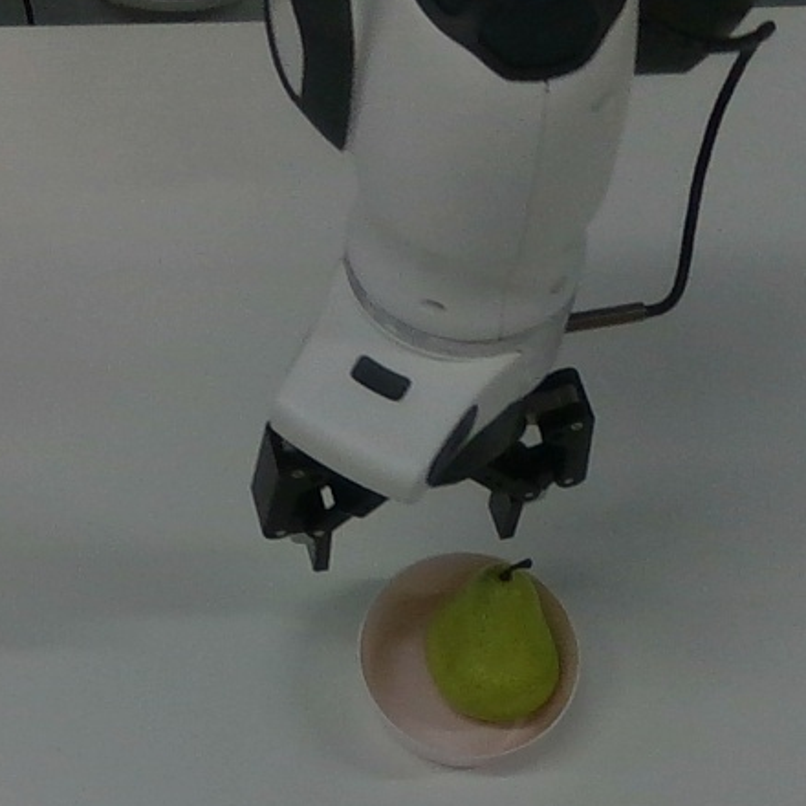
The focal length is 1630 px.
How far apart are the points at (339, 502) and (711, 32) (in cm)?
24.8
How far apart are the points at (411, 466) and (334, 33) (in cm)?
14.6
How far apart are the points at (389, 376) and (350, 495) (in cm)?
13.7
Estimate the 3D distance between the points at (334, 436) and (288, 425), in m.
0.018
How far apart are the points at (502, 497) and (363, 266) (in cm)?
22.0
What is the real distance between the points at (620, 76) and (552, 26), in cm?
3.1
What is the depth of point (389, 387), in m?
0.582
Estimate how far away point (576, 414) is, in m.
0.699
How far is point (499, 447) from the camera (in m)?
0.664
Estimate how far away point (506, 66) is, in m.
0.472
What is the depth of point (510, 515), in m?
0.769
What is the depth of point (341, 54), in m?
0.534
